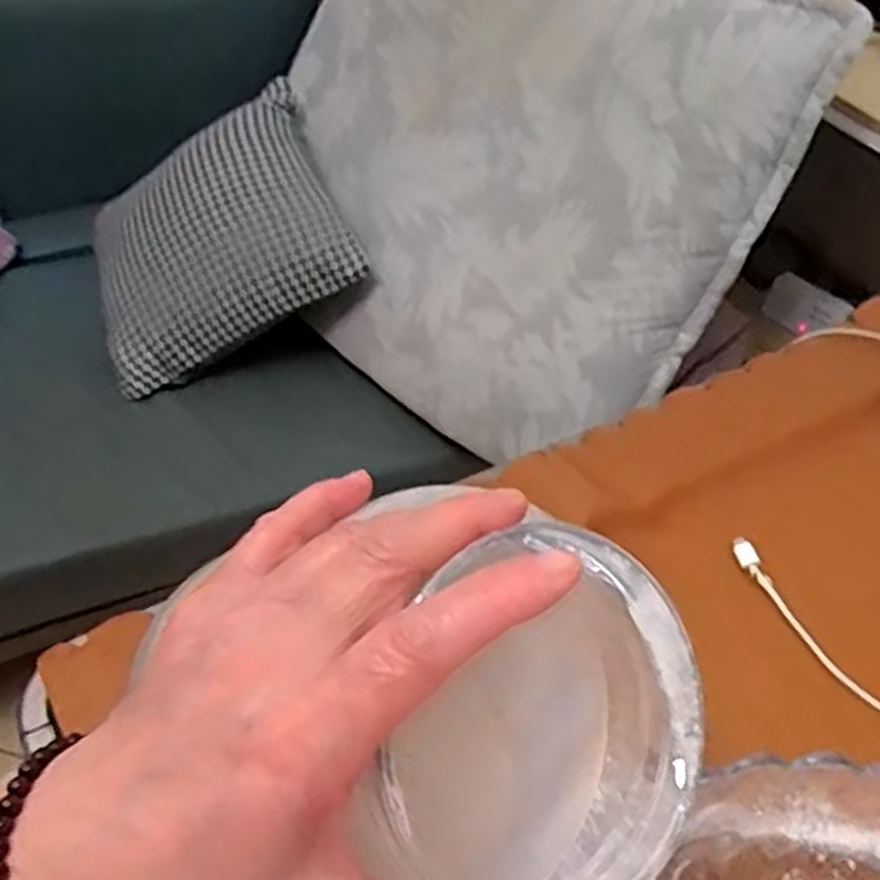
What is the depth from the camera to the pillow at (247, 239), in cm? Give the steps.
Edge pixels: (109, 354), (344, 220)
Real size across the view ≈ 37.3 cm
Apparent size = √((344 − 109)² + (354 − 220)²) = 271 px
Focal length ≈ 890 px
Depth = focal length × real size ÷ apparent size = 890 × 37.3 ÷ 271 = 122.5 cm
